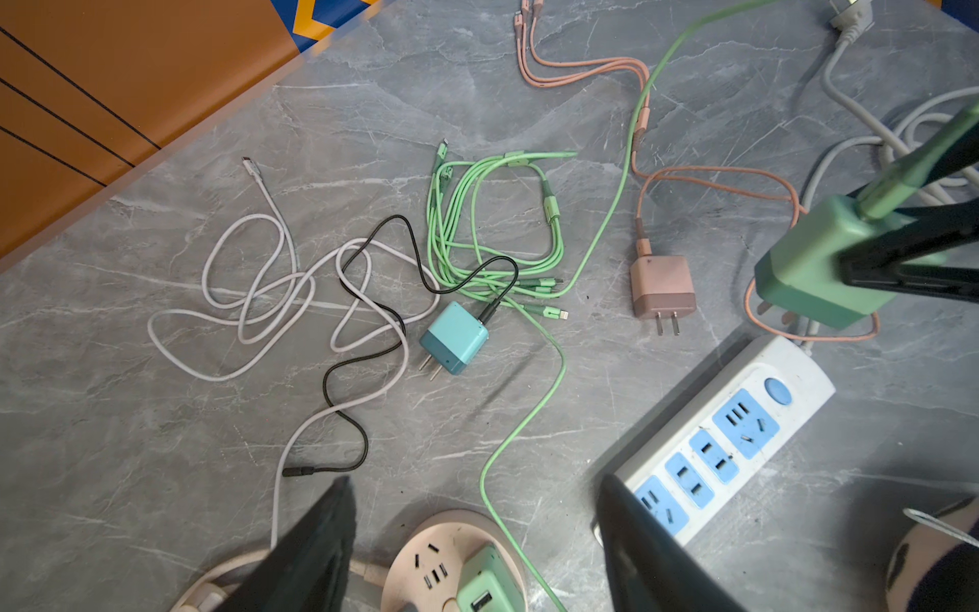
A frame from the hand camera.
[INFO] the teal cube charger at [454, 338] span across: 4.2 centimetres
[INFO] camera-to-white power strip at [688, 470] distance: 24.0 centimetres
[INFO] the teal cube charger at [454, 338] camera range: 27.8 centimetres
